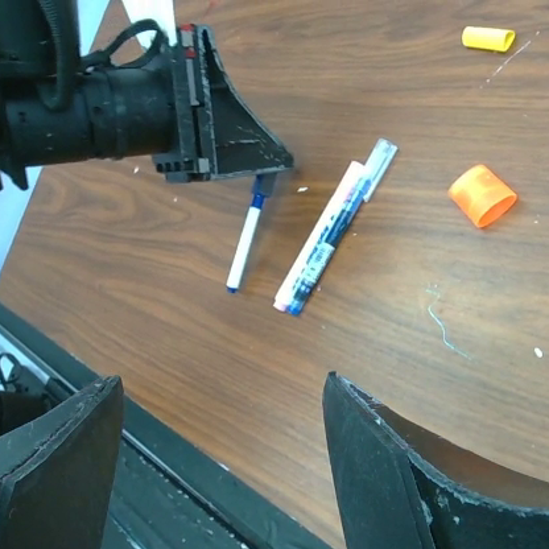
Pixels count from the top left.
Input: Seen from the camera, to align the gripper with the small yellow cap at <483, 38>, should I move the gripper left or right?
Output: right
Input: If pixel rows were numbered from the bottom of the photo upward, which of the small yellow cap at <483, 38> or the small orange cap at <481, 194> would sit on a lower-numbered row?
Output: the small orange cap
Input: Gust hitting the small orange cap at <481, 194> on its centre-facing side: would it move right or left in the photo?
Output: right
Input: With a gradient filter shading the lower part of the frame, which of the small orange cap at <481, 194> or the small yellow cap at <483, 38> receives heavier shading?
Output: the small orange cap
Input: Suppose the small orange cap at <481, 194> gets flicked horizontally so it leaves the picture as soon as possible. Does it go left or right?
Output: right
